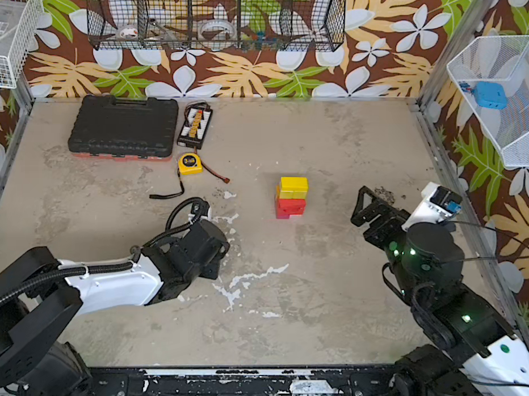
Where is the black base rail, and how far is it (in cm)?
(109, 392), 75.5 cm
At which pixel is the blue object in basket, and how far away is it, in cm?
(488, 93), 87.8 cm
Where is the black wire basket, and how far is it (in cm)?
(190, 3), 98.6 cm
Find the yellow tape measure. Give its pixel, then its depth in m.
(190, 164), 1.061 m
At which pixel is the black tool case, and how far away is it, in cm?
(111, 127), 110.5 cm
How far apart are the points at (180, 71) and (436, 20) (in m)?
0.683
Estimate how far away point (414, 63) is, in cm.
116.9
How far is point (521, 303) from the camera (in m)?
0.899
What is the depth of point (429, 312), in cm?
56.0
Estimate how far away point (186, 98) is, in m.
1.269
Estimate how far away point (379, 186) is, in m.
1.045
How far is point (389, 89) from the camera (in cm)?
124.4
